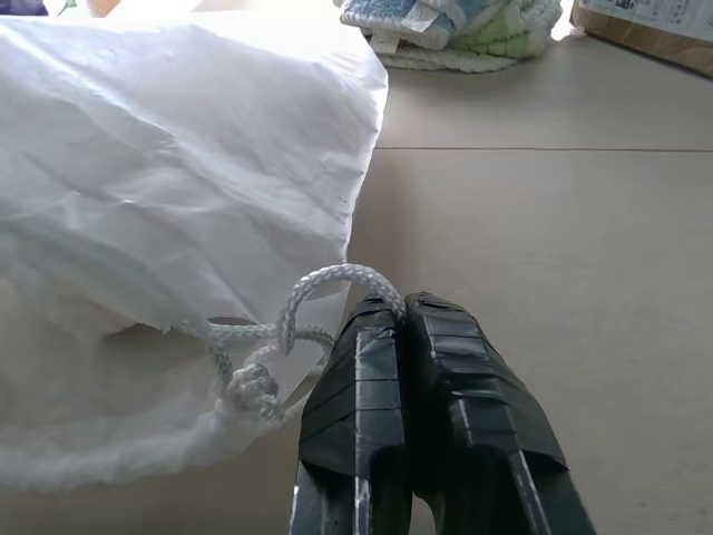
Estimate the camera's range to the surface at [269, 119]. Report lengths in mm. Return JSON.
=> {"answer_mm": 147}
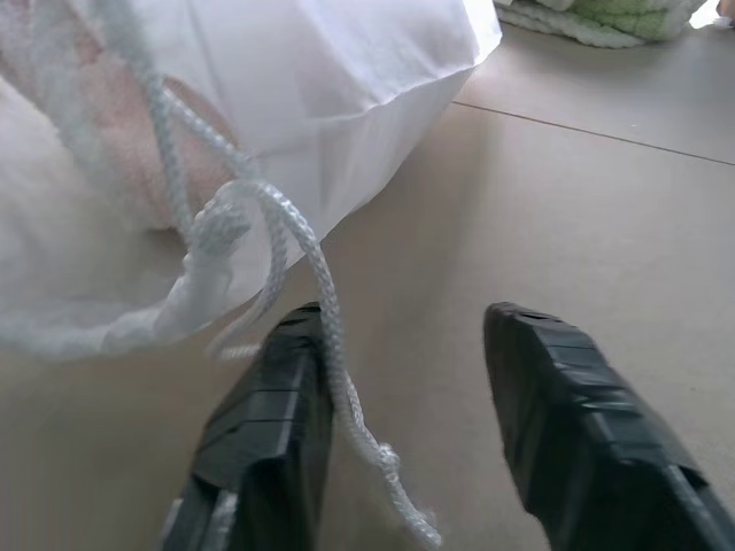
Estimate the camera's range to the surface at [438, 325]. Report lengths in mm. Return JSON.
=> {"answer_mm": 129}
